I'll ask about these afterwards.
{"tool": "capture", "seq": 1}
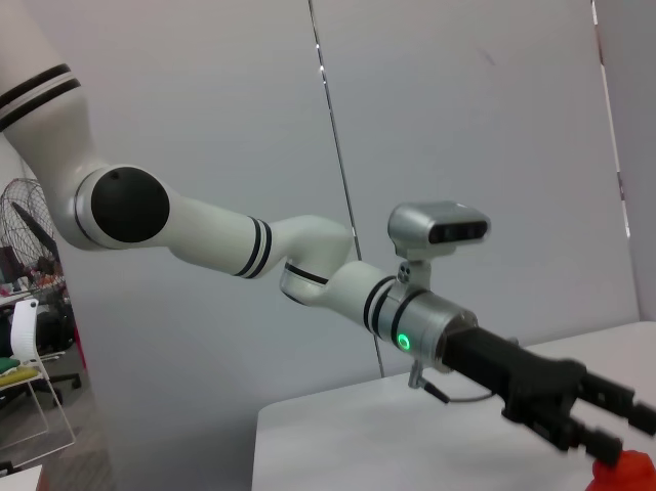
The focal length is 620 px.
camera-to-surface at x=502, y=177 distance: 92 cm
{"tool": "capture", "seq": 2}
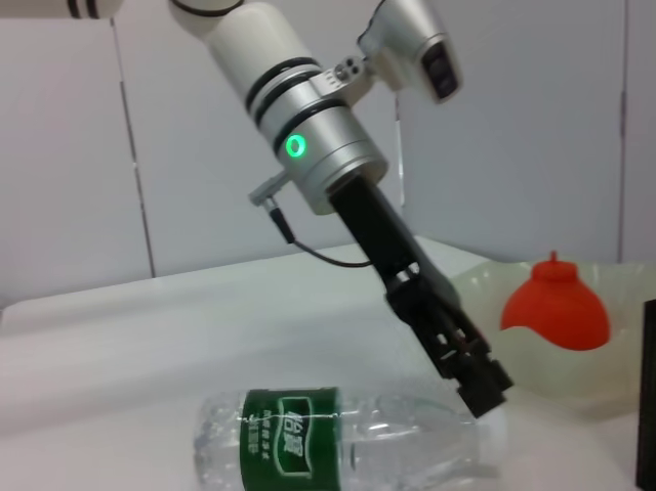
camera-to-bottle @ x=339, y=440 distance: 34 cm
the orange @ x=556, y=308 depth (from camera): 52 cm
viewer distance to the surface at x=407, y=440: 35 cm
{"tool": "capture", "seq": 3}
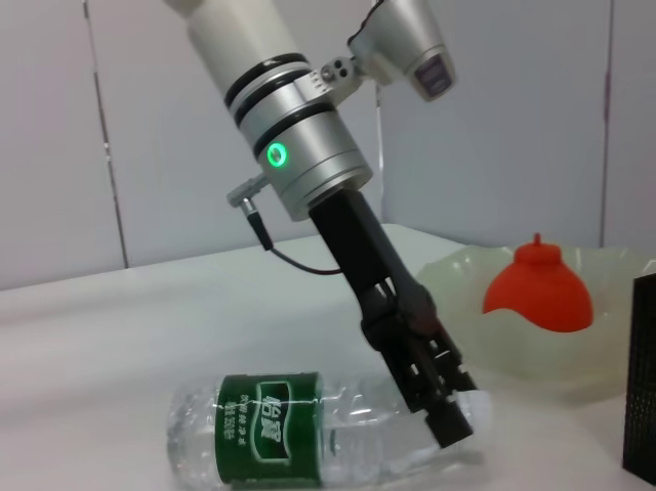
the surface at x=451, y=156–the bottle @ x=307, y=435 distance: 60 cm
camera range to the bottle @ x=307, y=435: 32 cm
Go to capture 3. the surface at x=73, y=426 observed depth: 45 cm
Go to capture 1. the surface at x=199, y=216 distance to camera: 51 cm
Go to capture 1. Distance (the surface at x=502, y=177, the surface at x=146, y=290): 54 cm
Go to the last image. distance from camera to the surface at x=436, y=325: 34 cm
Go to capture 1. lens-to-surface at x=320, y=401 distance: 88 cm
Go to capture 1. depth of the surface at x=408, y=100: 89 cm
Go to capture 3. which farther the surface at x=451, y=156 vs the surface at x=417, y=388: the surface at x=451, y=156
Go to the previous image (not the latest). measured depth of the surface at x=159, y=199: 87 cm
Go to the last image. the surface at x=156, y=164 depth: 85 cm
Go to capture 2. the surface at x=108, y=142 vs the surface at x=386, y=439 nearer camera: the surface at x=386, y=439
